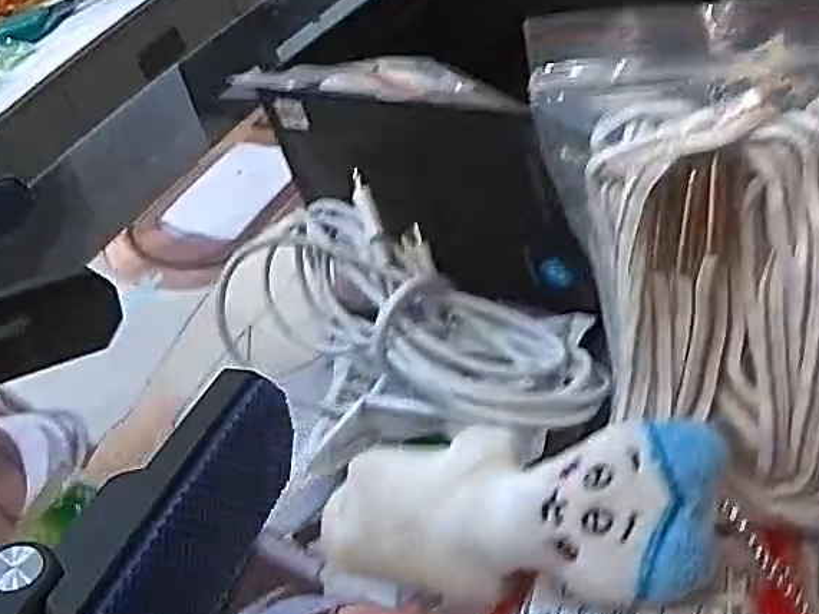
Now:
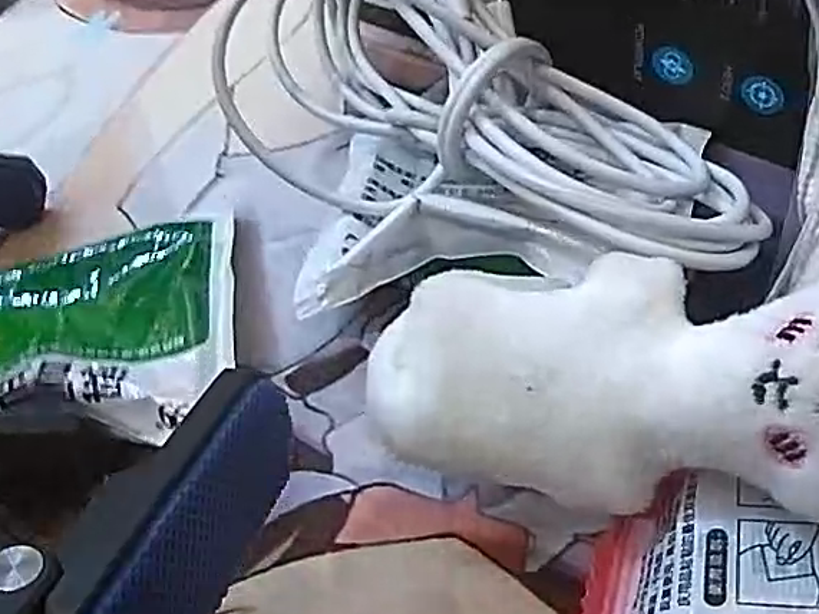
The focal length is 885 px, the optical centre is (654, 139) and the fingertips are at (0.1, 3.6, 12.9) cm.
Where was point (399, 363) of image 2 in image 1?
[339, 513]
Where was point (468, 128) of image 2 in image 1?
[388, 347]
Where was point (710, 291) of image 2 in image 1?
[557, 443]
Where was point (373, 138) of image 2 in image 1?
[346, 357]
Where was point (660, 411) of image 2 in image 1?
[488, 531]
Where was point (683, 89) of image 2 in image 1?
[566, 289]
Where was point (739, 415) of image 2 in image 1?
[533, 530]
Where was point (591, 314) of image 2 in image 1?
[447, 470]
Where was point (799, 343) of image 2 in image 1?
[571, 477]
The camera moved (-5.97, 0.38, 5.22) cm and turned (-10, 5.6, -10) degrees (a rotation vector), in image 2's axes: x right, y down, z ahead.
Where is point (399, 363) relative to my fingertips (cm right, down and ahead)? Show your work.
Match in image 1: (339, 513)
Lens distortion: too large to triangulate
Depth: about 12.3 cm
Right of the camera: about -3.7 cm
Down from the camera: about 3.3 cm
Offset = (right, down, depth) - fingertips = (-3.7, 3.3, 12.3) - (0.1, 3.6, 12.9) = (-3.8, -0.3, -0.6) cm
Is that point where the fingertips would close? maybe
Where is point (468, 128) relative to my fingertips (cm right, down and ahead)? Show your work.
Match in image 1: (388, 347)
Lens distortion: too large to triangulate
Depth: about 15.9 cm
Right of the camera = (x - centre x) * depth / focal length = (468 - 654) * 15.9 / 885 = -3.3 cm
Down from the camera = (y - centre y) * depth / focal length = (128 - 139) * 15.9 / 885 = -0.2 cm
Offset = (right, down, depth) - fingertips = (-3.3, -0.2, 15.9) - (0.1, 3.6, 12.9) = (-3.4, -3.8, 3.0) cm
Is that point where the fingertips would close? no
